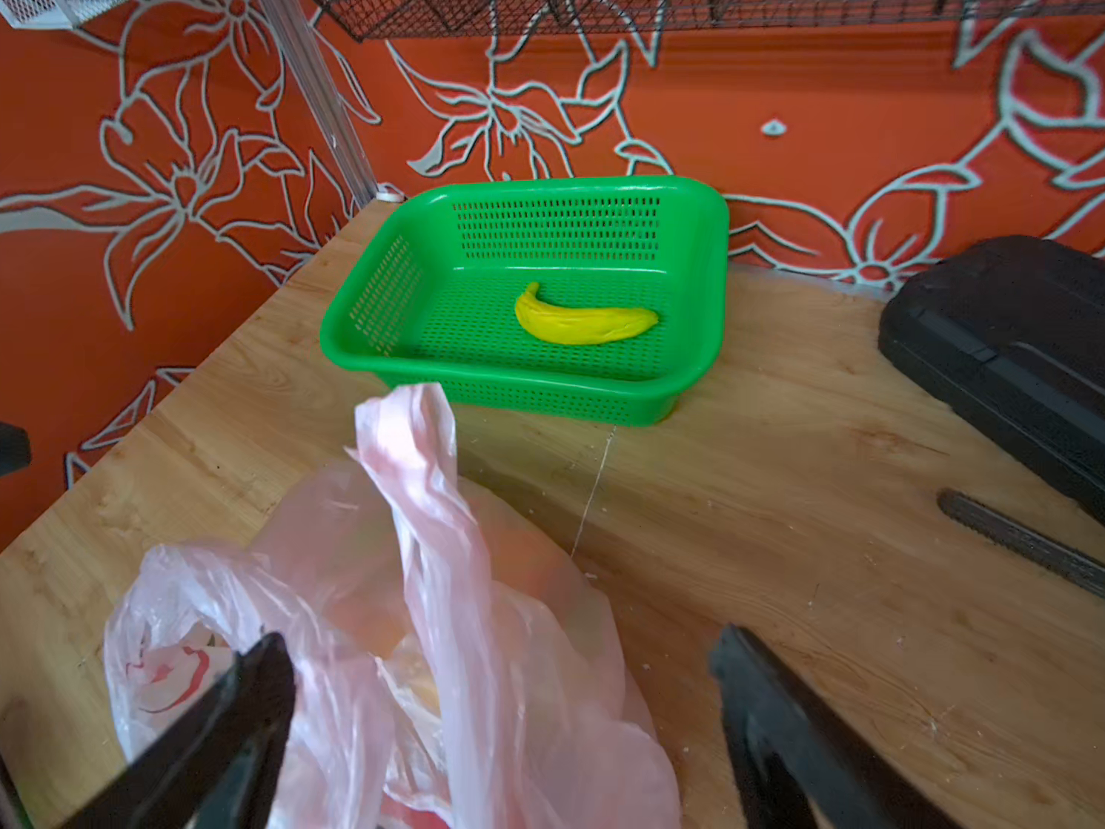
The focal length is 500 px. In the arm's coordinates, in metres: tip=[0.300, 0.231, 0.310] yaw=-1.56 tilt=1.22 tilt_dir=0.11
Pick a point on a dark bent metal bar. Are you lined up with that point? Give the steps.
Dark bent metal bar: at (1074, 563)
Where the gripper would land, going straight down: (623, 795)
Error right in the image ~ 0.300 m
Error up in the image ~ 0.101 m
Image right, in the arm's axes = (cos(yaw), sin(yaw)) = (cos(-1.56), sin(-1.56)) = (0.011, -1.000)
Image up, in the arm's axes = (-sin(yaw), cos(yaw)) = (1.000, 0.011)
Move = error right * image right + error up * image up = 0.300 * (0.011, -1.000) + 0.101 * (1.000, 0.011) = (0.104, -0.299) m
Goal = tip + move = (0.300, 0.231) + (0.104, -0.299) = (0.404, -0.068) m
Length of the move = sqrt(0.104**2 + (-0.299)**2) = 0.317 m
Lined up (within 0.02 m)? 0.317 >= 0.02, so no
